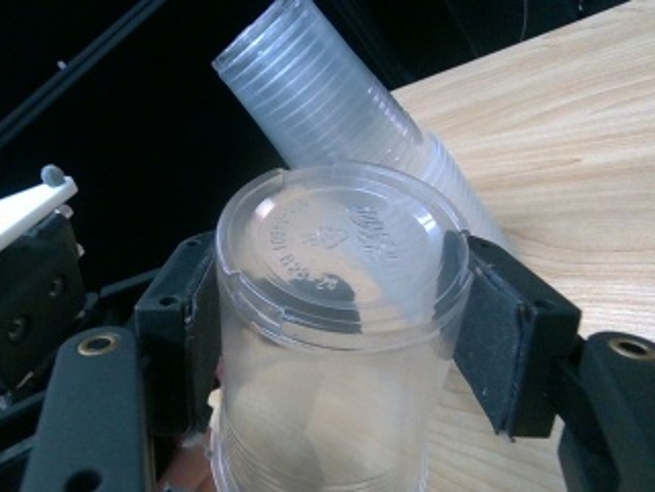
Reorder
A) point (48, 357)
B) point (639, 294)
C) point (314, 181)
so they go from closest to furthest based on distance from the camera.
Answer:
point (314, 181), point (48, 357), point (639, 294)

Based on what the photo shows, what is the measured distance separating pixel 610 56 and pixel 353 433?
370 millimetres

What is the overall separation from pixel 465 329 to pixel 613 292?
15.4cm

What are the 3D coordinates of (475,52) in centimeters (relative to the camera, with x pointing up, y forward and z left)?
(60.5, 142.7, -46.0)

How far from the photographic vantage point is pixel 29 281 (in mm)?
133

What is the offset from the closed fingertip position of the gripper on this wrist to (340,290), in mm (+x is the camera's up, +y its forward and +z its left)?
(-2, -27, -3)

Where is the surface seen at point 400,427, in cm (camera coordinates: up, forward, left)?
(-3.8, 9.4, -1.5)

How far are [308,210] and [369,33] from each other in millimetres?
1515

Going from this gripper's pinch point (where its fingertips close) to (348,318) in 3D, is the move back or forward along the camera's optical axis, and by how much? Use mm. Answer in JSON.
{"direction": "back", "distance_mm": 33}

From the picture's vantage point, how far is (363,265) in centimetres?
9.1

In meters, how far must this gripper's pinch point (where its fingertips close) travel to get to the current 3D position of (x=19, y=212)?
0.09

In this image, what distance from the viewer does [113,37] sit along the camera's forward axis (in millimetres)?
986

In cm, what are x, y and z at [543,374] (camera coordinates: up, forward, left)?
(-2.1, 7.7, -3.6)

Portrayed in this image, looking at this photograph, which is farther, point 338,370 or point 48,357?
point 48,357

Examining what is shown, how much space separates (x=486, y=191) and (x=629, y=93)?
10.4cm

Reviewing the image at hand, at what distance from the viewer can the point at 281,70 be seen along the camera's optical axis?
0.18m

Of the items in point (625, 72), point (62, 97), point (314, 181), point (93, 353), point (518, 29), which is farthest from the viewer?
point (518, 29)

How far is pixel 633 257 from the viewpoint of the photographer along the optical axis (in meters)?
0.22

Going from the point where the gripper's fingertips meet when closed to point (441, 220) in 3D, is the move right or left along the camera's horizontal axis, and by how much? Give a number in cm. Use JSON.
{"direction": "right", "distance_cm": 2.5}

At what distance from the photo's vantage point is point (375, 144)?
0.628ft

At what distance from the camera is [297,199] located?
0.10 metres

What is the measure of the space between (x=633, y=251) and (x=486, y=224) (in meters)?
0.07

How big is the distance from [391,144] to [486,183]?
160mm

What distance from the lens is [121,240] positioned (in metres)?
1.08

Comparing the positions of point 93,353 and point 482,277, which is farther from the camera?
point 482,277

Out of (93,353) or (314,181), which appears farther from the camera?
(314,181)

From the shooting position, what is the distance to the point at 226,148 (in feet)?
3.87
